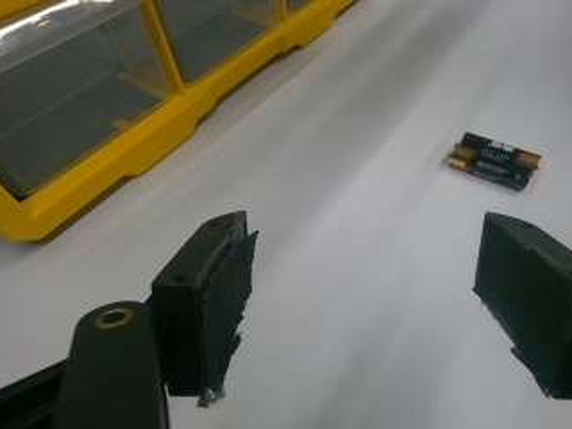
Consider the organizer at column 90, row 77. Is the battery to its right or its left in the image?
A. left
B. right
B
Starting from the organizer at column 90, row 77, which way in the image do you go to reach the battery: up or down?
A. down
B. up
A
